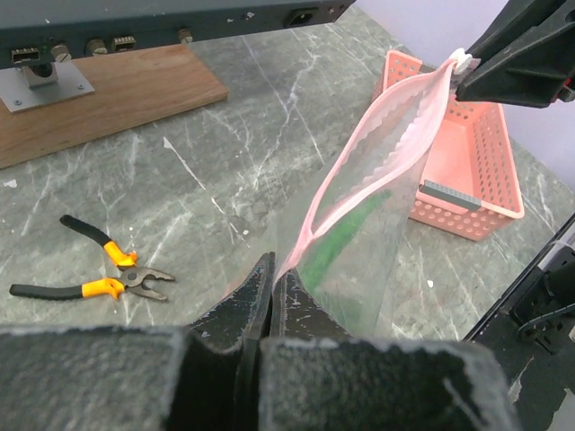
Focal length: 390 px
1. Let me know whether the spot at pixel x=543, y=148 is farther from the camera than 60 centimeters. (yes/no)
Yes
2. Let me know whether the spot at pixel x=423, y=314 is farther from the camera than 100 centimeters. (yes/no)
No
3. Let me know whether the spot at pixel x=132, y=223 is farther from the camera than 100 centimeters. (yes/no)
No
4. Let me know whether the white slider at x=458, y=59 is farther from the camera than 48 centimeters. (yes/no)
No
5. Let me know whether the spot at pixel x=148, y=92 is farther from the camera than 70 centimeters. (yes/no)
No
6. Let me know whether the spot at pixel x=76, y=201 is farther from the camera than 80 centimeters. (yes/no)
No
